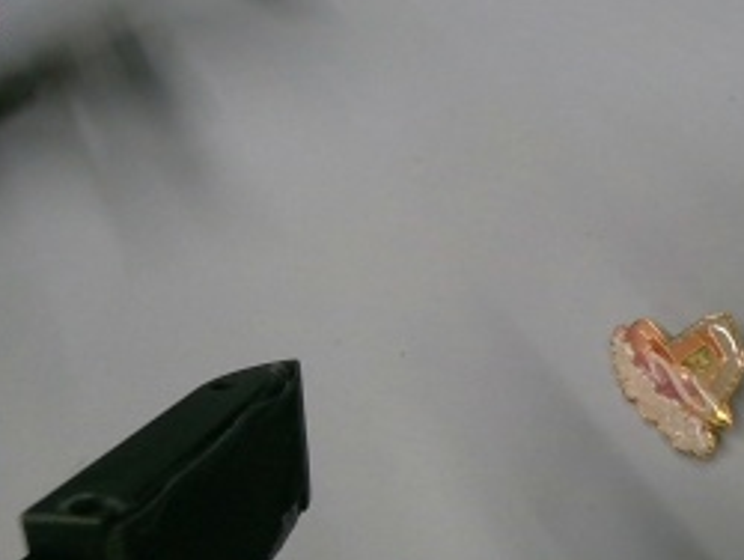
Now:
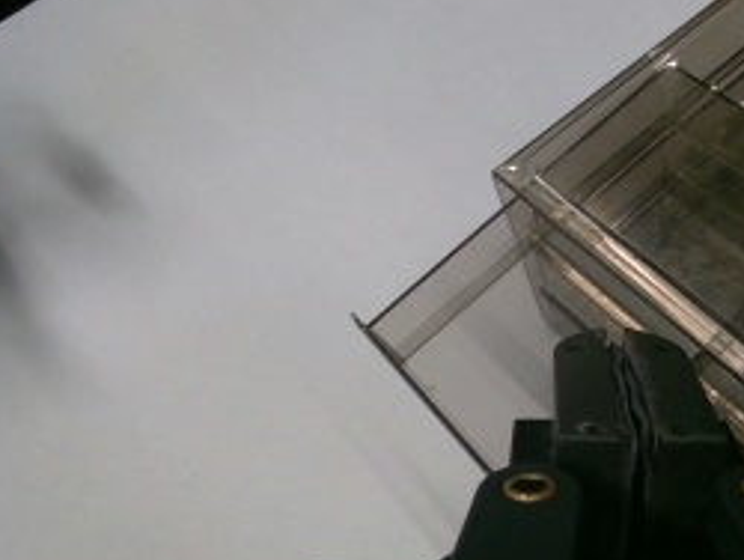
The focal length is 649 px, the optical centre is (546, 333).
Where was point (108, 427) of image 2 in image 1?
[277, 274]
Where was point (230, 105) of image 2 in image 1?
out of view
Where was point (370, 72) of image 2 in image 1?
out of view
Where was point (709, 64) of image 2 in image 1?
out of view
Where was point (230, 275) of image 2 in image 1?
[455, 85]
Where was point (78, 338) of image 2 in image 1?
[243, 162]
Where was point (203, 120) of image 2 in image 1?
out of view
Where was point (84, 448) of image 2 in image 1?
[243, 300]
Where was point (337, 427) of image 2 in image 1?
[638, 289]
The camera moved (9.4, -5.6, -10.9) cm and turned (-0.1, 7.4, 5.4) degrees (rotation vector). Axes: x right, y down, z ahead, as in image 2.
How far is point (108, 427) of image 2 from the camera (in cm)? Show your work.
Match in image 1: (277, 274)
Lens distortion: small
With the camera's turn undone = (277, 274) rotated by (0.1, -7.4, -5.4) degrees = (168, 300)
Disparity in y = 300 - 427 = -127 px
Pixels from centre = 300 - 333 = -33 px
Depth = (focal length * move down - pixels from centre * move ahead) / disparity = (649 * (-5.6) - (-33) * (-10.9)) / (-127) = (-3634.4 - 359.7) / (-127) = -3994.1 / (-127) = 31.4 cm
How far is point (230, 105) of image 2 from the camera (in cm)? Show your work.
Match in image 1: out of view, so can't triangulate
Depth by eye ~ 39.6 cm
